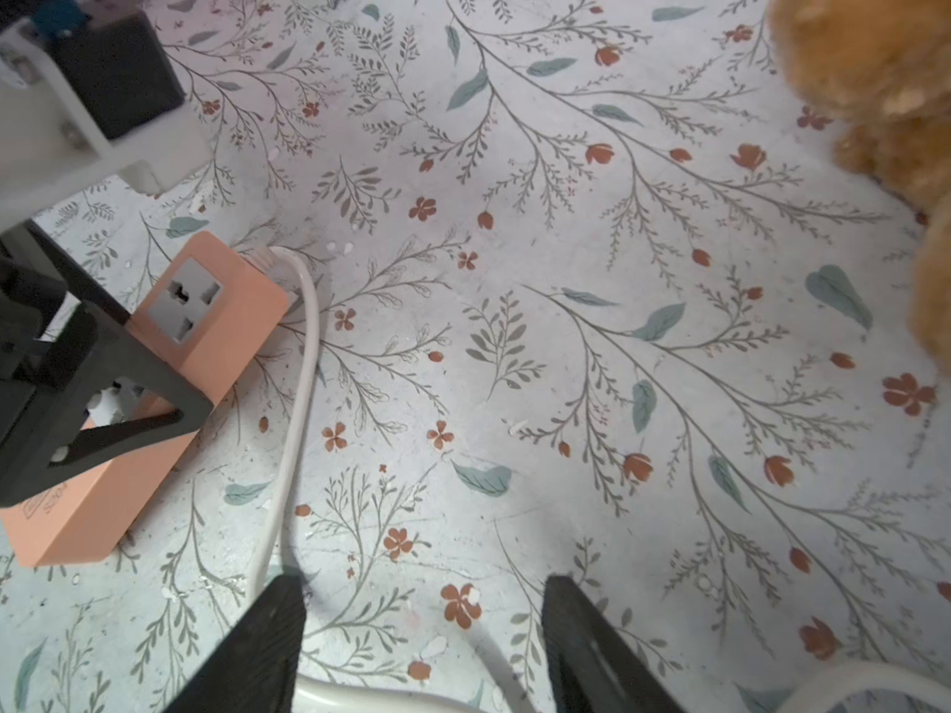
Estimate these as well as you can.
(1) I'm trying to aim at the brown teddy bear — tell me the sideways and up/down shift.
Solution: 13.3 cm right / 10.5 cm up
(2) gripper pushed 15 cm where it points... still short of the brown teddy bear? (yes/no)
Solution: no
